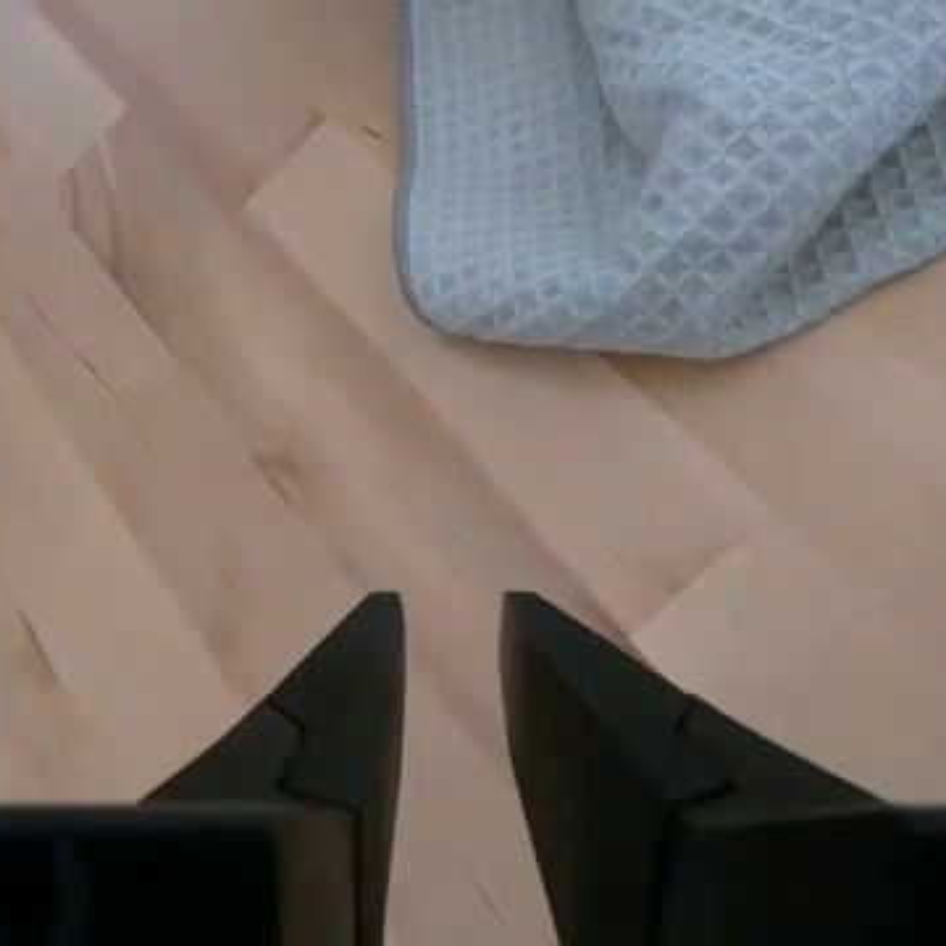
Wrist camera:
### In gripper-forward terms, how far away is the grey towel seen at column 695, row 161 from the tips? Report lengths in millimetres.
115 mm

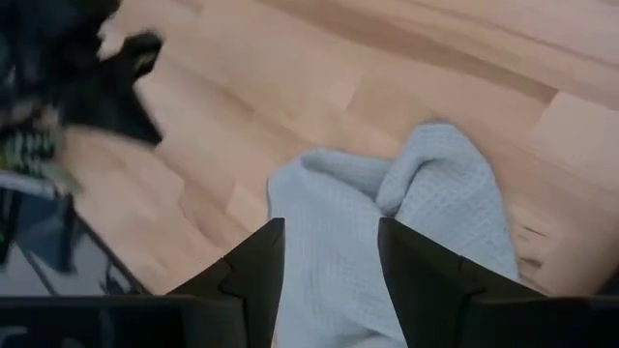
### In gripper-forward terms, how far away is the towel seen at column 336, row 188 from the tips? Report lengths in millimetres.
174 mm

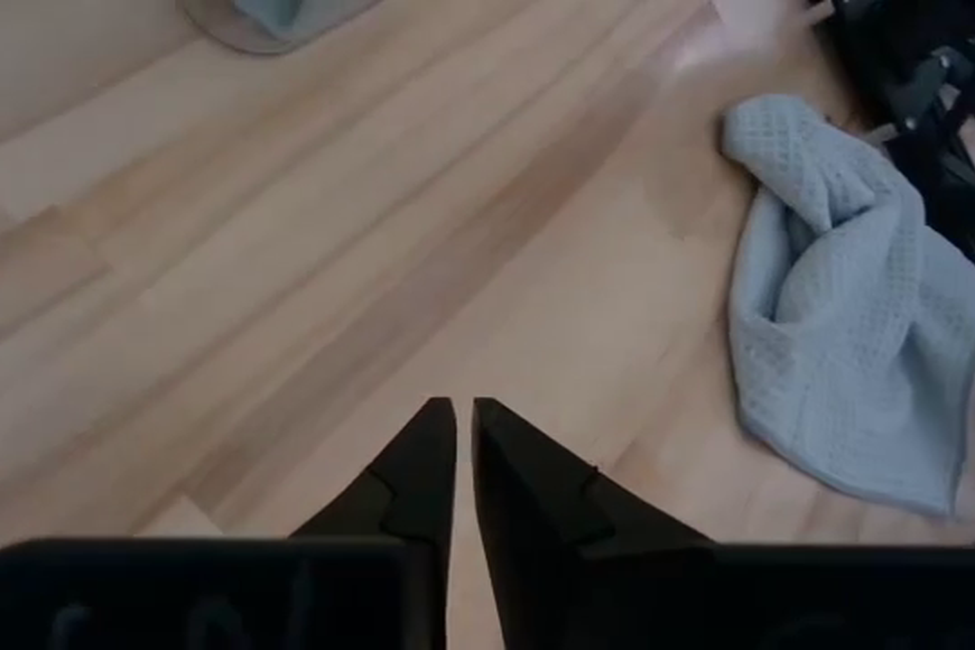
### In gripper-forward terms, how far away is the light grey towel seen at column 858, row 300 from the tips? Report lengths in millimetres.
238 mm

